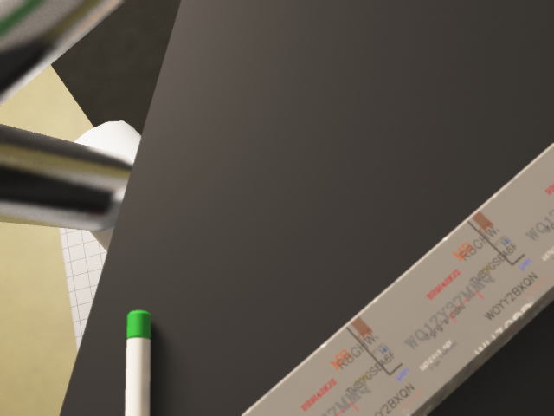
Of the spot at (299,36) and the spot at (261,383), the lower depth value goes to the spot at (261,383).
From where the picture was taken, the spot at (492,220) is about 11.5 in away.
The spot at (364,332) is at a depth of 11.2 in.
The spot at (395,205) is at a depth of 13.7 in.
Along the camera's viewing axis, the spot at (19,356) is 65.2 in out.
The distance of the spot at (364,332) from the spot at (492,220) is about 2.3 in.
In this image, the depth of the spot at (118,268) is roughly 13.8 in.
